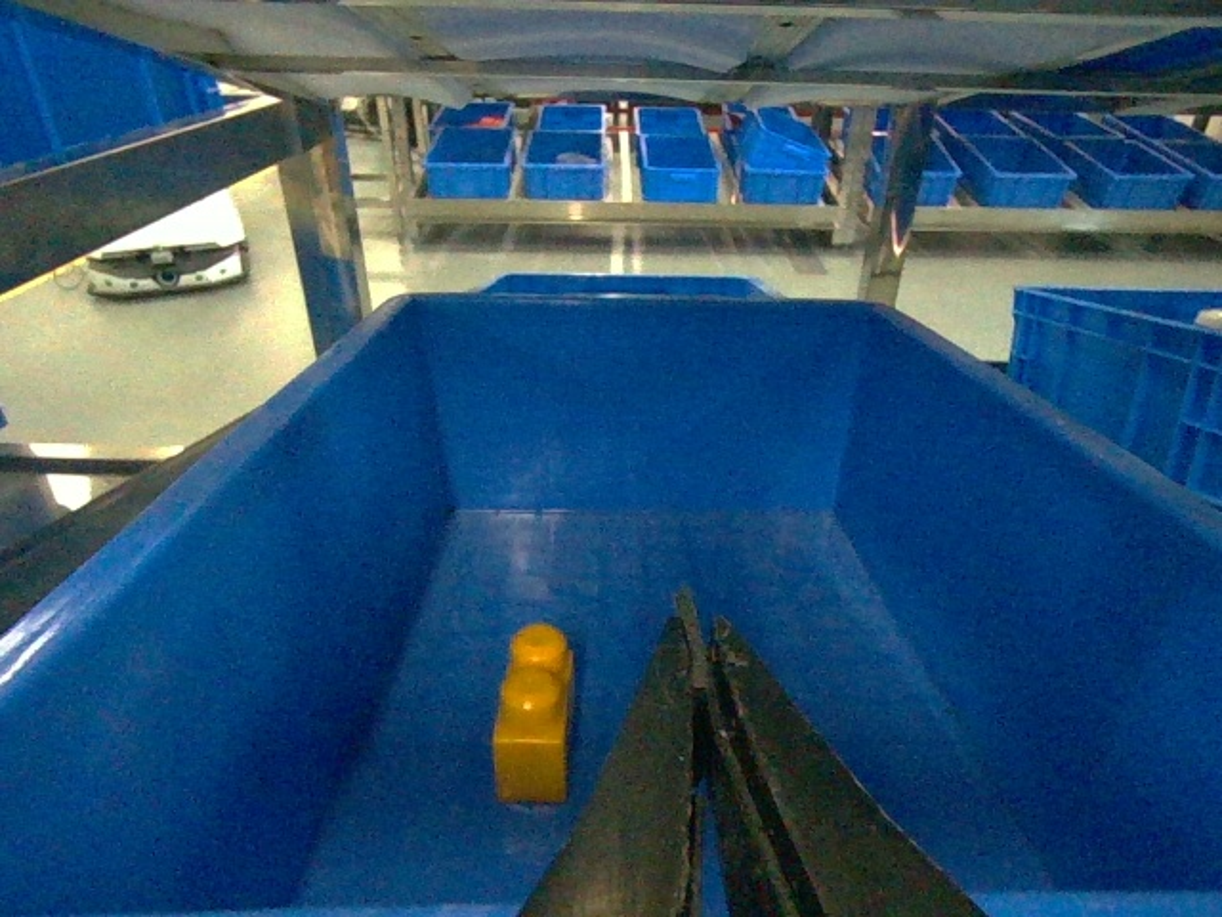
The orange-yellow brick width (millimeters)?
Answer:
about 32 millimetres
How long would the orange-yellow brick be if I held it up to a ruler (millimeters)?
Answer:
about 81 millimetres
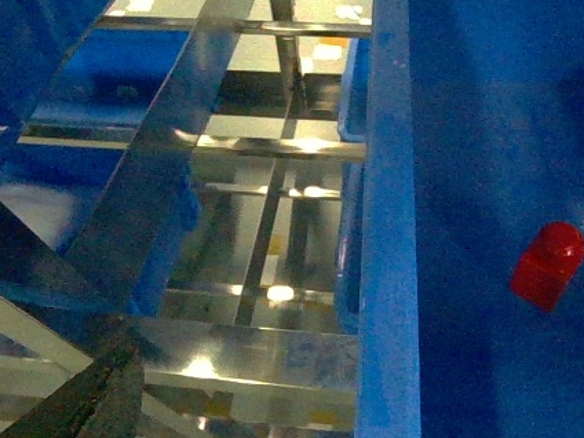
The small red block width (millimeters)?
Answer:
about 31 millimetres
